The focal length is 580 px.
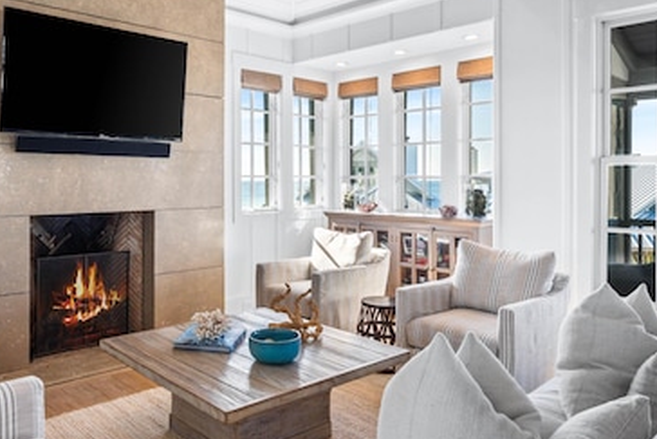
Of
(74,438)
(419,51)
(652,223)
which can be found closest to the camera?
(74,438)

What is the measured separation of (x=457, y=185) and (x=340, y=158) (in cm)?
135

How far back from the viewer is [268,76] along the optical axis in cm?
544

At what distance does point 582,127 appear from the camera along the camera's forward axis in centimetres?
389

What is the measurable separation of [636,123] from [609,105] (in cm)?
19

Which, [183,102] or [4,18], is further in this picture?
[183,102]

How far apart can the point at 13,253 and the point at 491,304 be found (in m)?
2.92

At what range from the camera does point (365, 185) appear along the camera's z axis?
591 cm

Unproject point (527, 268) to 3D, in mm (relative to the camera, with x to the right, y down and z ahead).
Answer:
(1142, 275, 3579)

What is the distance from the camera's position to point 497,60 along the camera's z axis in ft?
13.8

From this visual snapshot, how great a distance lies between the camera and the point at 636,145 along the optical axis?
150 inches

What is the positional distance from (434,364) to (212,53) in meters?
3.74

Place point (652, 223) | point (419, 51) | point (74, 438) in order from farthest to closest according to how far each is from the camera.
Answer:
point (419, 51) > point (652, 223) > point (74, 438)

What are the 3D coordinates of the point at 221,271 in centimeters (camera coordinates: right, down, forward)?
(-86, 41, 459)

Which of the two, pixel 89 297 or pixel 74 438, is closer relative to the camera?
pixel 74 438

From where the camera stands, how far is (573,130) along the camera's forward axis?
392cm

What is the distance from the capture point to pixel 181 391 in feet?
7.62

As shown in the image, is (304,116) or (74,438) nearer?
(74,438)

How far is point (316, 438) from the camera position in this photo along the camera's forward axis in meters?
2.81

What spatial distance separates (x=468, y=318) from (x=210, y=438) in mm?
1653

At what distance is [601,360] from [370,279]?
262 centimetres

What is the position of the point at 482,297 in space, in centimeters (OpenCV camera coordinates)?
(92, 46, 373)

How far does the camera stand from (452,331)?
3.33m
